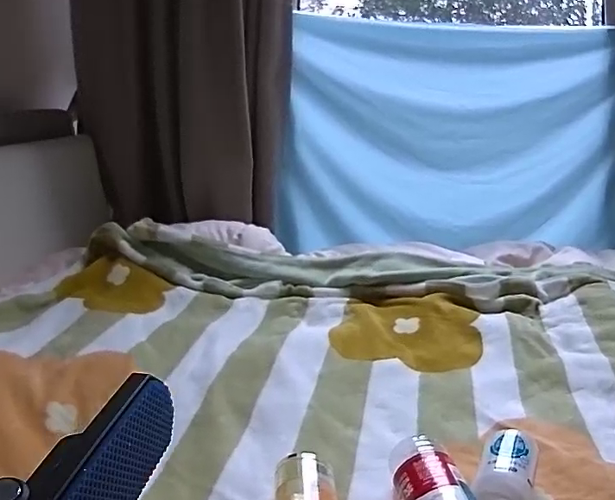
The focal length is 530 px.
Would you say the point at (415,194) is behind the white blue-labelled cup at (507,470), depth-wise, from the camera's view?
Yes.
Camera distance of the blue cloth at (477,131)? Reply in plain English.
I'd say 1.32 meters.
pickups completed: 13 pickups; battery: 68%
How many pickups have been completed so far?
13 pickups.
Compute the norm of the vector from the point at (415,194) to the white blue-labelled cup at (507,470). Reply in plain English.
1.03 meters or so.
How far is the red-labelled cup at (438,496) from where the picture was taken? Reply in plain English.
0.42 meters, roughly.
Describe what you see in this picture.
A bed with a green and white striped, flower-patterned blanket stands by a window partly covered with light blue cloth, with a dark curtain to the left and a few containers along the bottom edge.
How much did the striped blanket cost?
I can't tell what the blanket cost from the photo.
